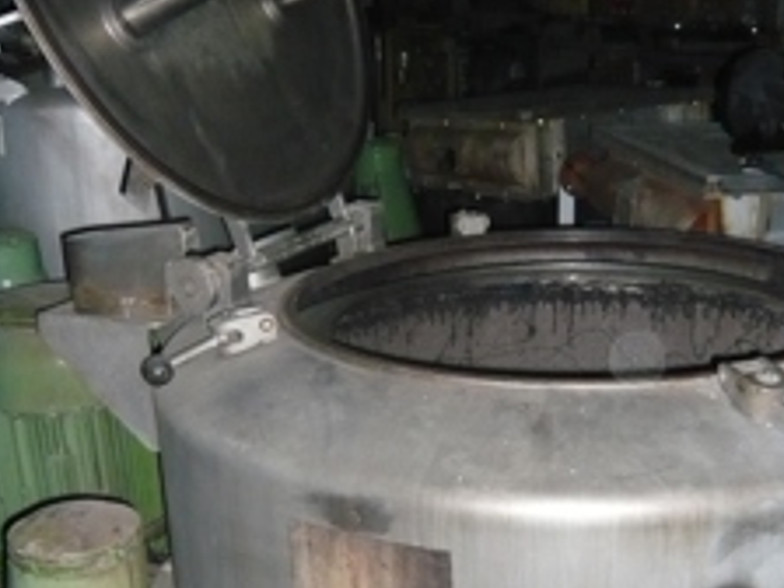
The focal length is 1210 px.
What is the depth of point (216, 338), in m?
1.62
